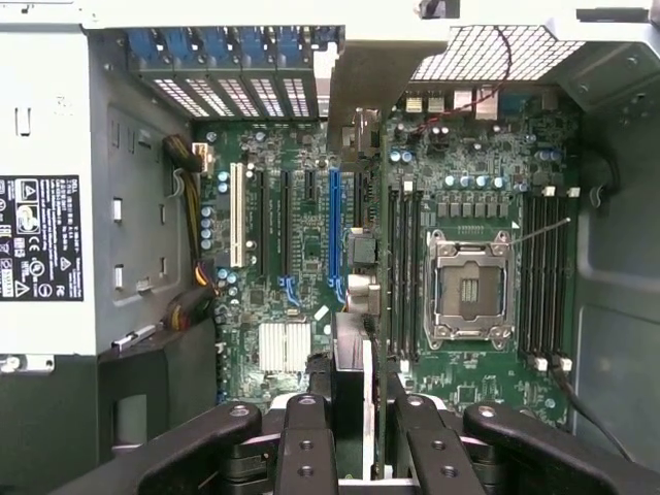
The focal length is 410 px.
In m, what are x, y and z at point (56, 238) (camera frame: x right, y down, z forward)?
(-0.139, -0.007, 0.205)

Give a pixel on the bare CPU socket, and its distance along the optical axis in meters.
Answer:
(470, 284), 0.345 meters

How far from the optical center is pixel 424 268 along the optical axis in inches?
13.62

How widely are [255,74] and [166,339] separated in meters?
0.172

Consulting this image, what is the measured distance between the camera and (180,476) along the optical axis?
83 millimetres

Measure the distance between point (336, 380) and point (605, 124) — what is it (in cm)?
31.5

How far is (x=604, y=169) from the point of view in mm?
313

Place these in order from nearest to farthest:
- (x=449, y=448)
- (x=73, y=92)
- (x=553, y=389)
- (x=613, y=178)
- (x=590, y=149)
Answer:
(x=449, y=448), (x=73, y=92), (x=613, y=178), (x=590, y=149), (x=553, y=389)

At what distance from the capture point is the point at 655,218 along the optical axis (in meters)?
0.265

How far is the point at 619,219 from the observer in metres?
0.300

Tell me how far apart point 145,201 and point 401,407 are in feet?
0.736

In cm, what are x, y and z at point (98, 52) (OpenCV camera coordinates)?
(-12.0, -10.4, 20.9)

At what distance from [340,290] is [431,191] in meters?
0.114

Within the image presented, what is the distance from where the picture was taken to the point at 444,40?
0.089 meters

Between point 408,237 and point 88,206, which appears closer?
point 88,206

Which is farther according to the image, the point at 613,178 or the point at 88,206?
the point at 613,178

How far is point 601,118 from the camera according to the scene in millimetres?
312

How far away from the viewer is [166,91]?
0.268 m

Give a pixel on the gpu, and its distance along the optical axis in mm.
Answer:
(354, 362), 121 mm

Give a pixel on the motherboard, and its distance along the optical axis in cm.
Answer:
[299, 237], 34.7 cm
